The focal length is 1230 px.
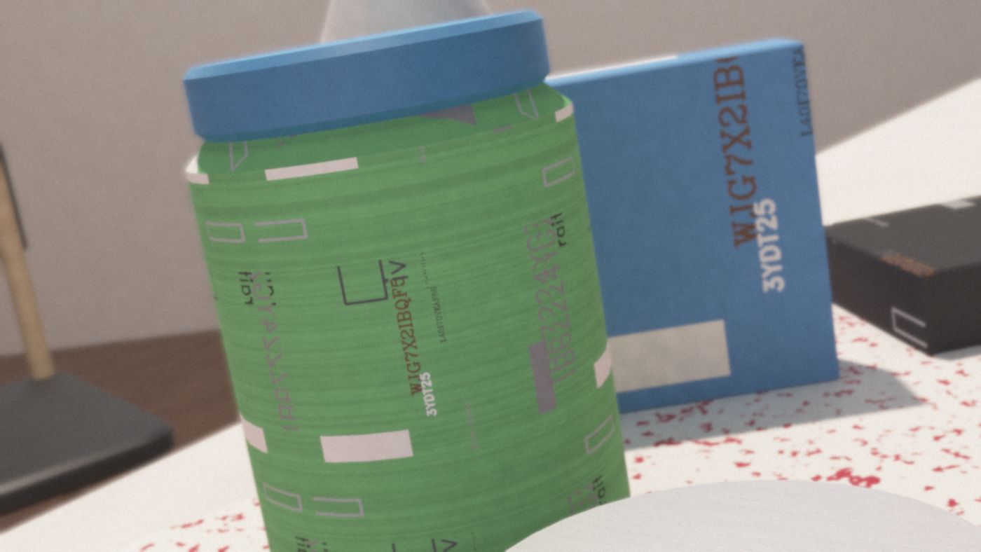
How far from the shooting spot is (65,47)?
362.5cm

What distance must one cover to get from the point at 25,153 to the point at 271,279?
3.770 metres

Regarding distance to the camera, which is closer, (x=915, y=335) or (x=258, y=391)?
(x=258, y=391)

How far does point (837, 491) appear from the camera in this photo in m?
0.192

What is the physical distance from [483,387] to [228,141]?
2.68 inches

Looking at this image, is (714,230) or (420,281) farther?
(714,230)

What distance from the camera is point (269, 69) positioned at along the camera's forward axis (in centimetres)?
22.4

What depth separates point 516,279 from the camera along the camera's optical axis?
23.4 centimetres

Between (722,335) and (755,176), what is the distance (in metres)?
0.044

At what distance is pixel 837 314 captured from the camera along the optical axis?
404mm

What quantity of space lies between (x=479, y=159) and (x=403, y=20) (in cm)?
14.6

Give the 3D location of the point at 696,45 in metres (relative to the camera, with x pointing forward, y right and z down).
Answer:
(3.338, 0.558, -0.624)

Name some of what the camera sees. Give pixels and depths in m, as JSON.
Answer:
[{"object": "jar", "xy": [407, 288], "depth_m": 0.227}]

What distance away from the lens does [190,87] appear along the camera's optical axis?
241 mm

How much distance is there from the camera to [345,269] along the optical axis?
0.226 m

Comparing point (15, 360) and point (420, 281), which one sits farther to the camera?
point (15, 360)

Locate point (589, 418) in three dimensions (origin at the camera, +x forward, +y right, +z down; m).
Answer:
(0.251, 0.020, 0.029)

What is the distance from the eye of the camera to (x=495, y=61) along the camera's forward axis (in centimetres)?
23.2
